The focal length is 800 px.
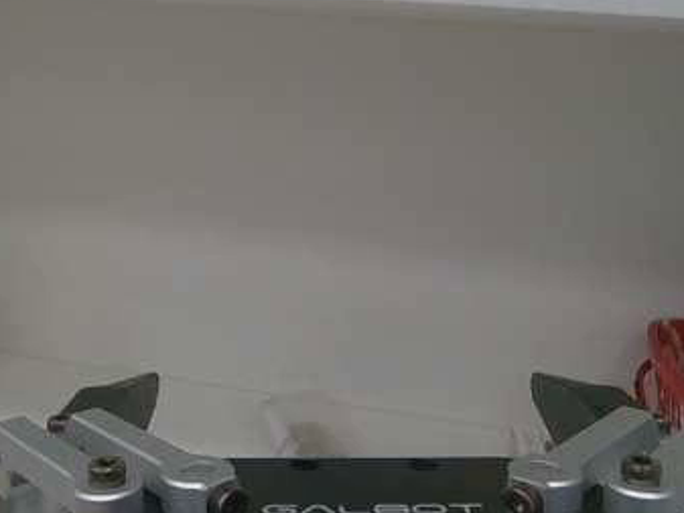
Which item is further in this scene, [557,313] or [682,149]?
[557,313]

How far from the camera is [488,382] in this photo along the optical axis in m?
0.67

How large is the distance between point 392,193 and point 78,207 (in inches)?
10.90

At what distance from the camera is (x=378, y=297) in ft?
2.18

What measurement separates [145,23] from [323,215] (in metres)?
0.22

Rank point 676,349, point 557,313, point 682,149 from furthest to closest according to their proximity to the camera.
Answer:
point 557,313 → point 682,149 → point 676,349

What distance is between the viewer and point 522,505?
0.430 feet

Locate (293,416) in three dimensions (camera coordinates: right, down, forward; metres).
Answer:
(-0.039, 0.126, 0.638)

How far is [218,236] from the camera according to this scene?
0.68 m

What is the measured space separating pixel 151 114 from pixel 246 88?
0.09 meters

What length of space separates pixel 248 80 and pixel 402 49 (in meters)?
0.13

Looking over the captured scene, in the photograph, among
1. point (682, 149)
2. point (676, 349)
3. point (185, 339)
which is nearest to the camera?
point (676, 349)

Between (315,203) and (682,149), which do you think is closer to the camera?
(682,149)

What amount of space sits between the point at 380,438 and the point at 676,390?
0.23 meters

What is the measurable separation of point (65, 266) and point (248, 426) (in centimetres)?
22.3

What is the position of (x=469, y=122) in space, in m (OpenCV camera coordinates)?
(0.098, -0.104, 0.618)

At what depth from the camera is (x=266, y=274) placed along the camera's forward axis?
2.219 ft

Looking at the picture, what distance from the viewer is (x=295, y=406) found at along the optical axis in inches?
26.06

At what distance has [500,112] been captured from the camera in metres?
0.61

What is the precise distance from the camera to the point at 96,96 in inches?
26.04

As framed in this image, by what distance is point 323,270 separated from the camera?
26.27 inches

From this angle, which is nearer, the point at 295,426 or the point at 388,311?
the point at 295,426

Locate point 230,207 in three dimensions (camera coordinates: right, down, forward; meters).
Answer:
(-0.095, -0.041, 0.667)
